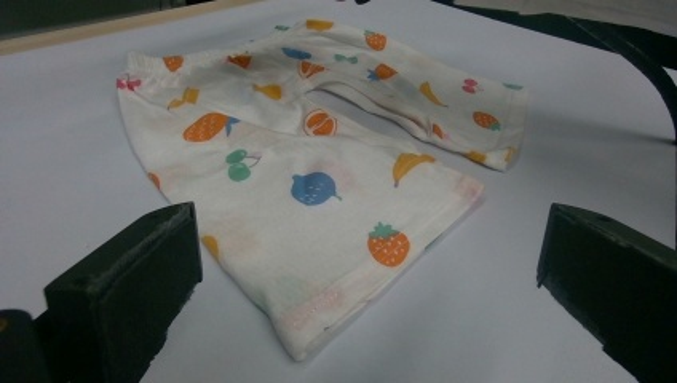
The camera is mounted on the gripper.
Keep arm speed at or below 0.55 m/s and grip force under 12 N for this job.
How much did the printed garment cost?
I can't tell its price from the photo.
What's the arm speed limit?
The arm speed limit is 0.55 m/s.
what's the real distance the surface at (x=529, y=185) to the surface at (x=34, y=302)
Tell me briefly.
11.5 in
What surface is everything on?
A plain, pale tabletop
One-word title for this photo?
Laundry
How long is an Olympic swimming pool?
An Olympic swimming pool is 50 metres long.
